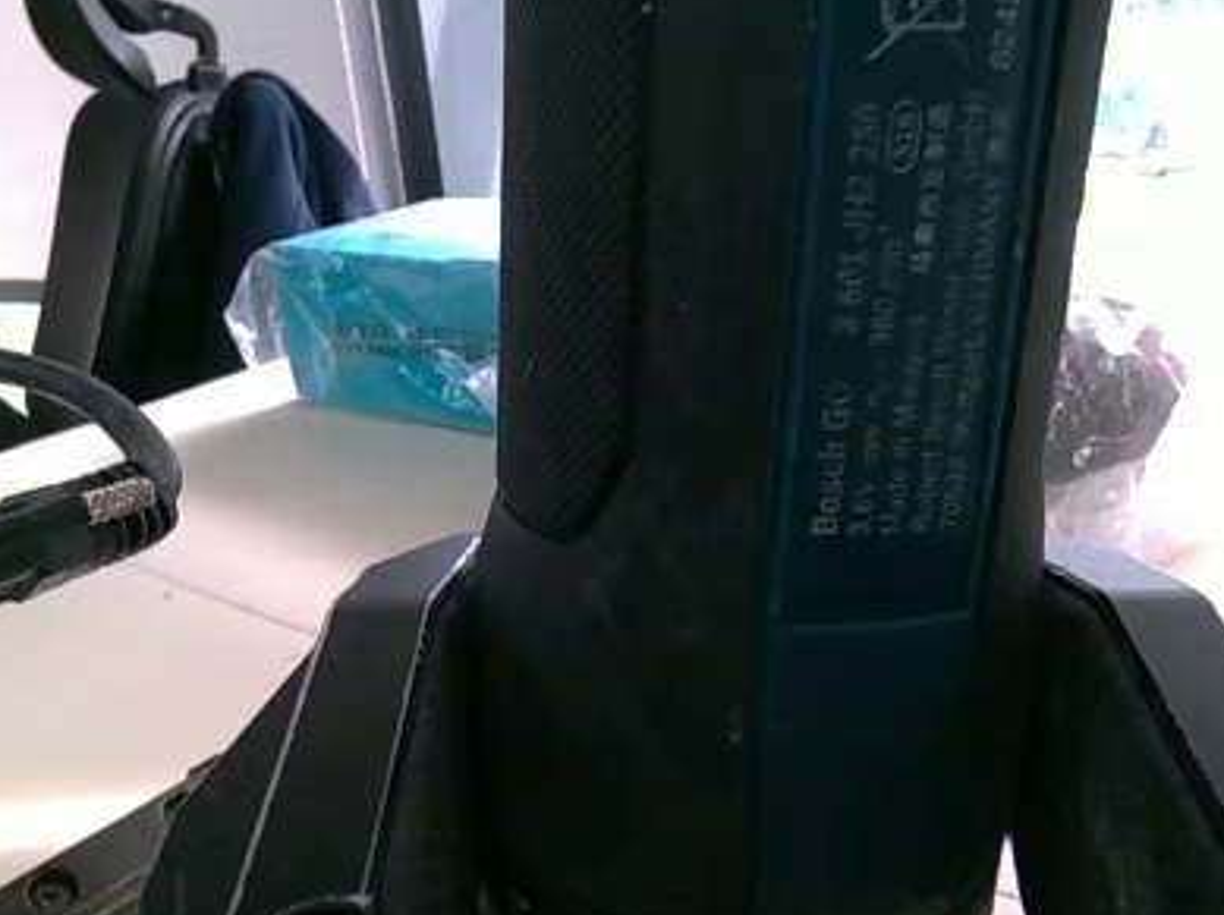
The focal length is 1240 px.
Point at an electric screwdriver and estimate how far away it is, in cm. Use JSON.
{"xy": [785, 253], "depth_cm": 6.2}
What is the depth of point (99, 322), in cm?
89.0
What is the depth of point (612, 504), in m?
0.069
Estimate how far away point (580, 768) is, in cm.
7.5
